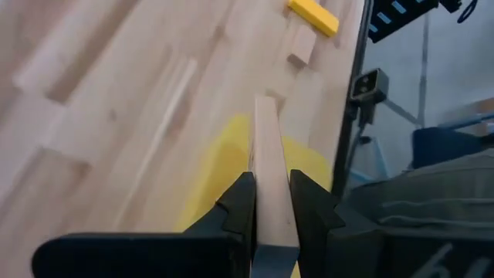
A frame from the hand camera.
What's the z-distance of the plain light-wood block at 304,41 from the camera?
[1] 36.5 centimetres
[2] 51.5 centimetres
1
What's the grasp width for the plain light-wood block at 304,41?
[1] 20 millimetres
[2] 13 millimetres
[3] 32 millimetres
3
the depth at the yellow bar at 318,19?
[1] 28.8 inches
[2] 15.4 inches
2
